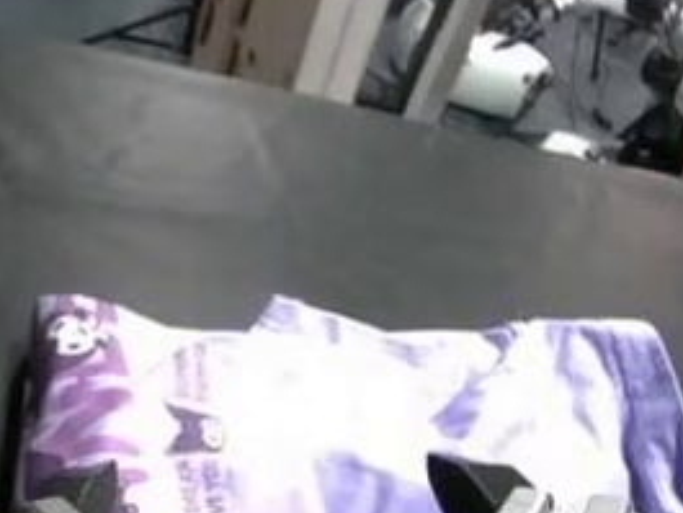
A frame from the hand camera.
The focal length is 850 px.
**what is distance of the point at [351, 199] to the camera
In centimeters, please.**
54.2 centimeters

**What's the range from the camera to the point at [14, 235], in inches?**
15.4 inches

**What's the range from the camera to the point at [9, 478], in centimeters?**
28.4 centimeters

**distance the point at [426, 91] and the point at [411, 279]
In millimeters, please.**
1266 millimeters

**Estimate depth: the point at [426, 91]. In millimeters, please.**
1704 millimeters

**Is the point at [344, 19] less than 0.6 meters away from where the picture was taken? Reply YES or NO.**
NO

